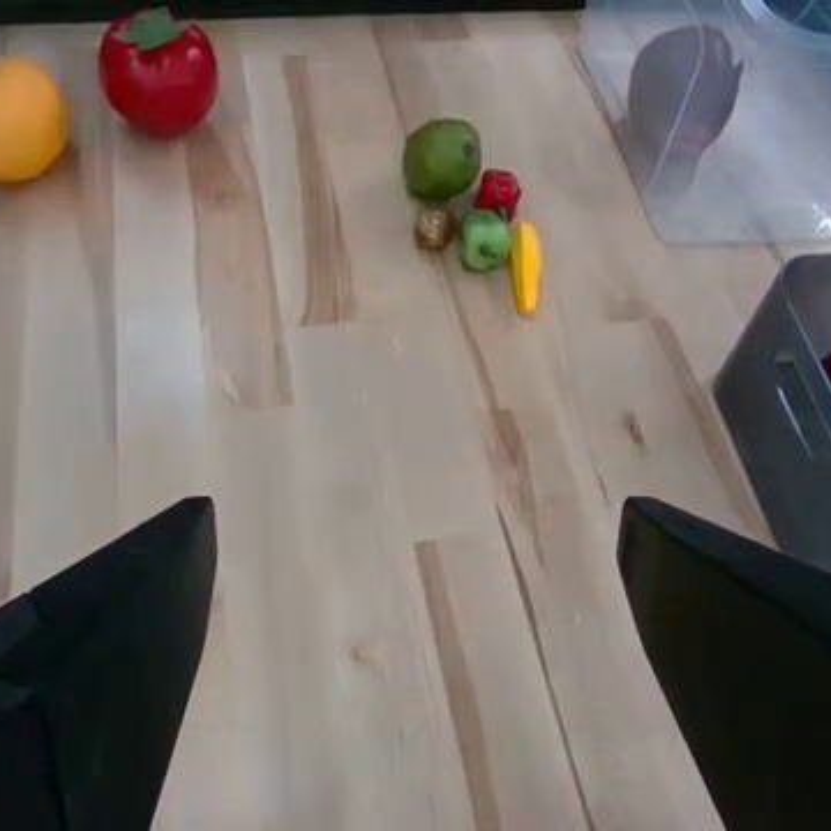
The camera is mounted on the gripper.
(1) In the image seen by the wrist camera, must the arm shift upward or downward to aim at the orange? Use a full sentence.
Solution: In the camera picture, the vertical way to aim at the orange is up.
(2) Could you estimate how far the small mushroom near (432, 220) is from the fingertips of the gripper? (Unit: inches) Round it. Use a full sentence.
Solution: From the end effector fingertips to the small mushroom near (432, 220) it is 14 in.
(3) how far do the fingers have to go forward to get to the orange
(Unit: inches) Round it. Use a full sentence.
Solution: Moving straight along its axis, the tool tip reaches the level of the orange after 13 in.
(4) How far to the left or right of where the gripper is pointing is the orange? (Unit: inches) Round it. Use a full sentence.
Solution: The sideways correction needed to align the end effector with the orange is 8 in to the left.
